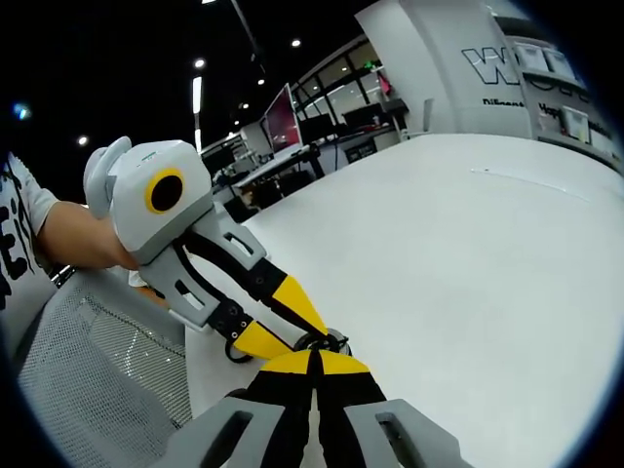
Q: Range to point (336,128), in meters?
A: 2.271
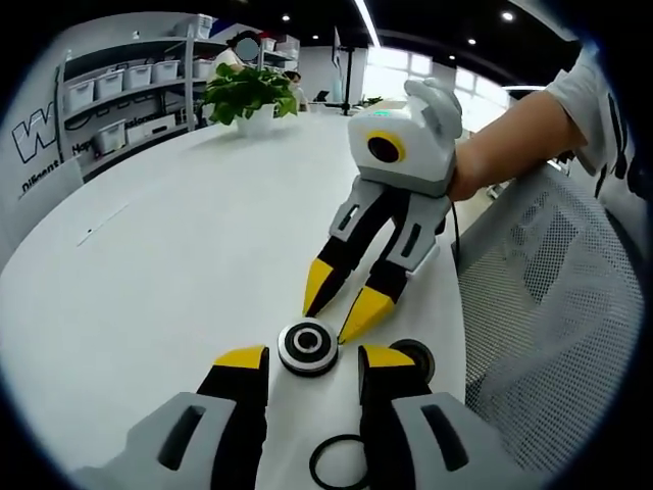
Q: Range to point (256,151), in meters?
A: 0.538
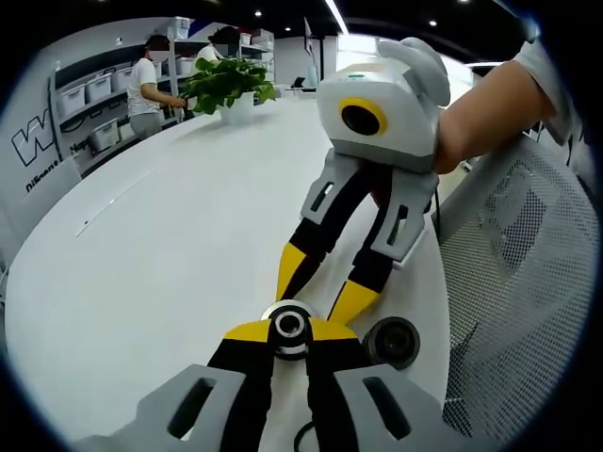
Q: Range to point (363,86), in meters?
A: 0.077
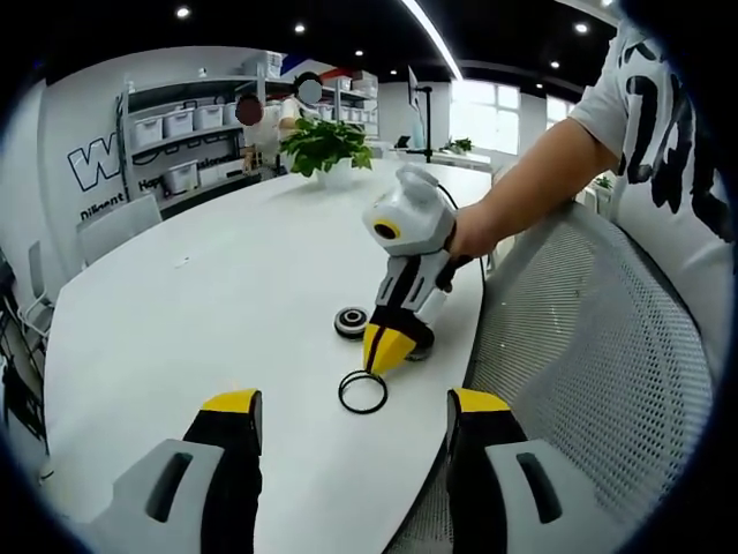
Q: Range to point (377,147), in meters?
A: 2.273
